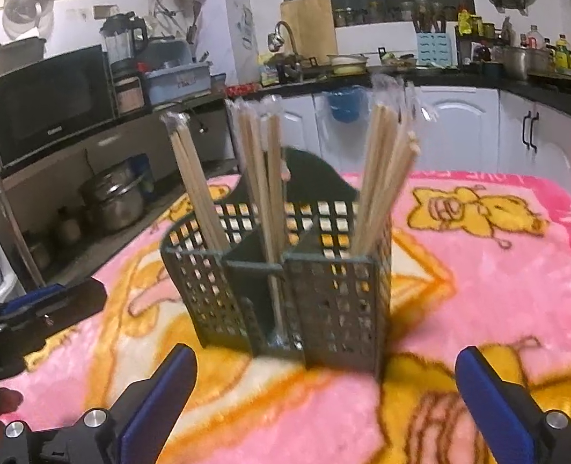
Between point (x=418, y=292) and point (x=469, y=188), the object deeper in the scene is point (x=469, y=188).
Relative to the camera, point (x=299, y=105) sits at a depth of 57 inches.
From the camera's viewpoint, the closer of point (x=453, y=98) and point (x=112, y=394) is point (x=112, y=394).
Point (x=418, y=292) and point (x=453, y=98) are 47 inches apart.
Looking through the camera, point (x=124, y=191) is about 41 inches away.
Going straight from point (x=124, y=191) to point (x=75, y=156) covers 17 inches.
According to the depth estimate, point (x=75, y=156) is 46 inches from the camera.
